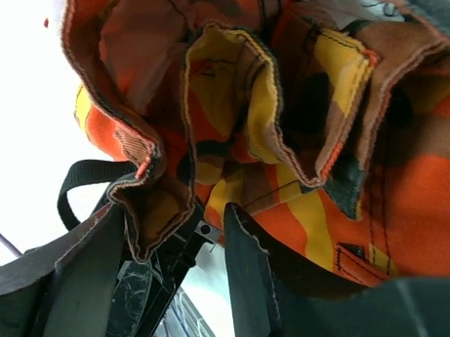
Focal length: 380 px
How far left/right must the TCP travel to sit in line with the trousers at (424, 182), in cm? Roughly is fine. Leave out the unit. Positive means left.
-7
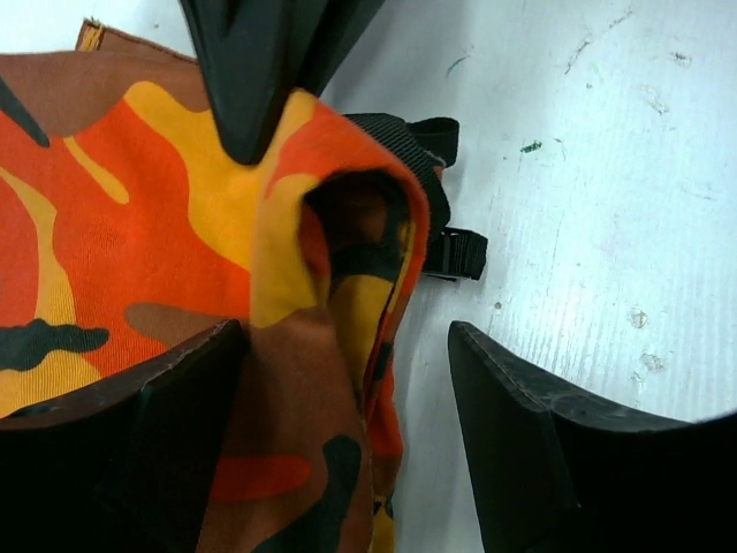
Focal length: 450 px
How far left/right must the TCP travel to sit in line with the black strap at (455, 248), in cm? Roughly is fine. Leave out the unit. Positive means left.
-4
